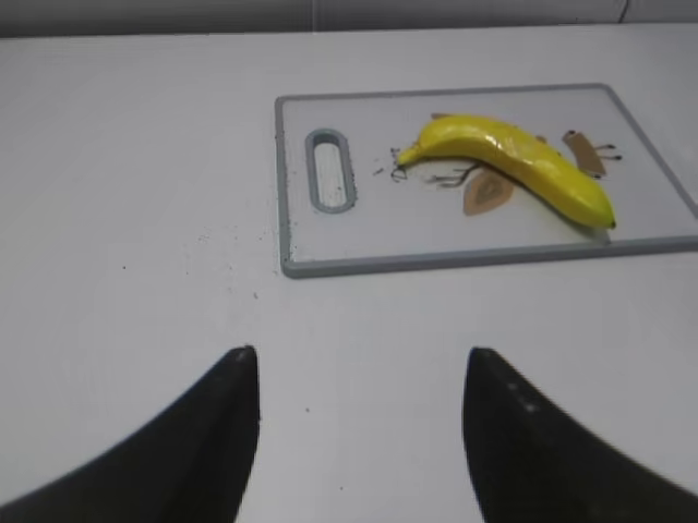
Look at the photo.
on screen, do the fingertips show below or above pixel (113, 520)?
The fingertips appear above pixel (113, 520) in the picture.
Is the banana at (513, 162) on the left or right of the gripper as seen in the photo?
Should be right.
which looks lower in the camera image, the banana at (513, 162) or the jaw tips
The jaw tips are lower in the camera image.
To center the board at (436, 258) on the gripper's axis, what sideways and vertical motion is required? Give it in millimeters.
It's 64 millimeters right and 87 millimeters down in the gripper's frame.
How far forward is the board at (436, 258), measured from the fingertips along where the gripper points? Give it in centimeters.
29.6 centimeters ahead.
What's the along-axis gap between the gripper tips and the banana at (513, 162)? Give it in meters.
0.365 meters or so.
